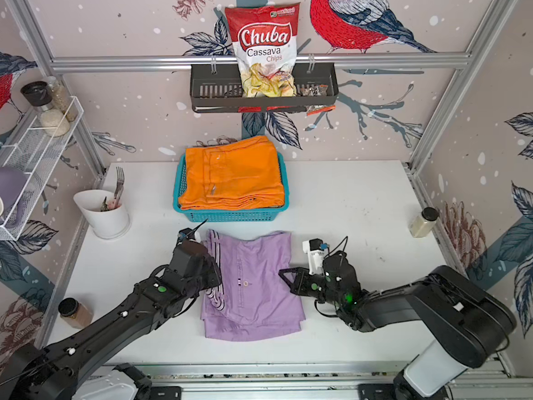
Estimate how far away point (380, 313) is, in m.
0.634
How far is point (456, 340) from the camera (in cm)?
46.4
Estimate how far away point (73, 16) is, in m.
0.873
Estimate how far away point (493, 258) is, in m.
0.897
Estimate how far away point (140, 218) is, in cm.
109.3
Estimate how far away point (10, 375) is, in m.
0.422
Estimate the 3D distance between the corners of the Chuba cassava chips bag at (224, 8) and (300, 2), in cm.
18.5
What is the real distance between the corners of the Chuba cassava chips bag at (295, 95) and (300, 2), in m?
0.219
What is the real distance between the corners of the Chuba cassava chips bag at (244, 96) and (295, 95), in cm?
13.9
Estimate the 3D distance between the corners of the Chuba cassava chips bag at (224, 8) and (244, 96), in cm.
21.2
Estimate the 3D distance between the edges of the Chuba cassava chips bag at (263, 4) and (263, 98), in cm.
21.9
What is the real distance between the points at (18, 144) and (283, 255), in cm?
72.5
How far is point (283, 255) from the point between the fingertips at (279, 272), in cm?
4.8
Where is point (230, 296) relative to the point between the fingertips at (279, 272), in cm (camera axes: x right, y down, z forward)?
-13.4, 5.0, -4.9
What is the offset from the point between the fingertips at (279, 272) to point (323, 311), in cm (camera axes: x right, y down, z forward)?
9.1, 6.9, -11.1
